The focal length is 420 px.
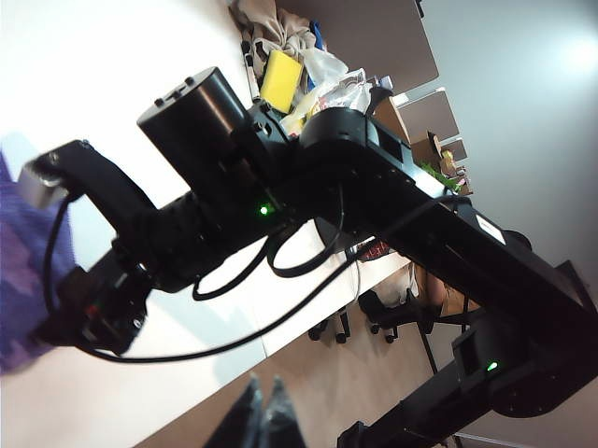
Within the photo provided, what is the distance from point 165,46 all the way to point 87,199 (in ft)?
1.037

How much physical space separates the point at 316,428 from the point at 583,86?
127.29 inches

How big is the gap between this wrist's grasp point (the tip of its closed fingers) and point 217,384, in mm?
440

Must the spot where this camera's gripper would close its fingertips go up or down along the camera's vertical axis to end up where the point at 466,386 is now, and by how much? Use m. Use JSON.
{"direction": "down", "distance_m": 0.106}

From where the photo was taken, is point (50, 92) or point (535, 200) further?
point (535, 200)

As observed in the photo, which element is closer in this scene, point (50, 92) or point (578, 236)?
point (50, 92)

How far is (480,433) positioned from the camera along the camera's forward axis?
417.7 cm

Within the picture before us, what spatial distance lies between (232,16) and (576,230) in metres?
3.631

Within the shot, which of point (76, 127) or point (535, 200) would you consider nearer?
point (76, 127)

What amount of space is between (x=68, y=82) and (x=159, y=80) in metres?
0.159

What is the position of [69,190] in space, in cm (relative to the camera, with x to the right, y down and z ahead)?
(-15.6, -2.3, 28.0)

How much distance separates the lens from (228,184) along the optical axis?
0.866 feet

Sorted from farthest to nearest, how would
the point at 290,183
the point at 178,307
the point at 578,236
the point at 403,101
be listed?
the point at 578,236 → the point at 403,101 → the point at 178,307 → the point at 290,183

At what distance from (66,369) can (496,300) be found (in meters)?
0.334

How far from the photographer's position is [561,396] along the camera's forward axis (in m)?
0.335

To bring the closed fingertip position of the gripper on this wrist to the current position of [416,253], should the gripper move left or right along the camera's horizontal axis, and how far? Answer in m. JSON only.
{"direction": "right", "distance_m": 0.081}

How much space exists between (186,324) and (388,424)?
0.250 m

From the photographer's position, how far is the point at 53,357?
0.336 metres

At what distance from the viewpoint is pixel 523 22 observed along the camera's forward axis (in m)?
3.369

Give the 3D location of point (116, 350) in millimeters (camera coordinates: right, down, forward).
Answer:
(-118, 78, 264)

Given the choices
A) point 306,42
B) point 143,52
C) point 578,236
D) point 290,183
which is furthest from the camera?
point 578,236

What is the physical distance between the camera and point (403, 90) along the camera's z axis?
67.43 inches

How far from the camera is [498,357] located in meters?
0.357

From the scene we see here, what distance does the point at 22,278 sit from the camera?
1.050 feet

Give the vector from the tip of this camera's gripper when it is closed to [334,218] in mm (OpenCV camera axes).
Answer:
(26, -42, 169)

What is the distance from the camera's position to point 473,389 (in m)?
0.373

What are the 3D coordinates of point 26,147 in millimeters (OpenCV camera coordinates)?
(-246, -69, 374)
